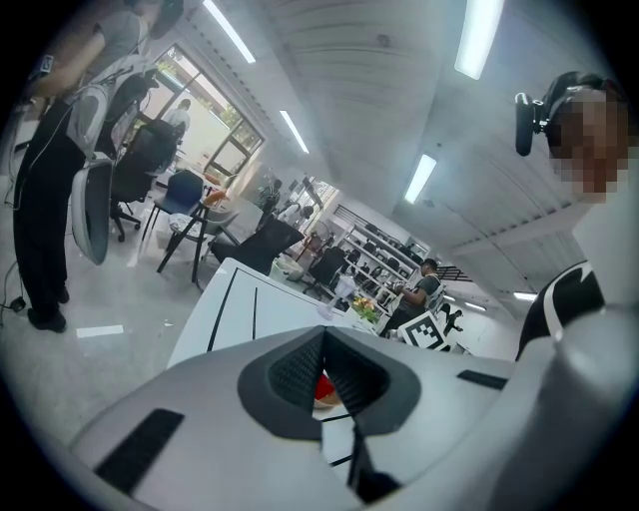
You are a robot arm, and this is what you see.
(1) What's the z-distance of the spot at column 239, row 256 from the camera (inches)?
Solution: 42.5 in, roughly.
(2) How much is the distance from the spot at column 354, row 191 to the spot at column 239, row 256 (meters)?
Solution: Looks like 3.655 m.
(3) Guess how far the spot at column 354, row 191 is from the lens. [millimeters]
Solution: Close to 3890 mm.
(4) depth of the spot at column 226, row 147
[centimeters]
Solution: It's 299.3 cm away.
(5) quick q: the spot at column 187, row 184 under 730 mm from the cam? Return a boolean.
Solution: false
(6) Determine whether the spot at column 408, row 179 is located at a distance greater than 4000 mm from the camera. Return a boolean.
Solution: false
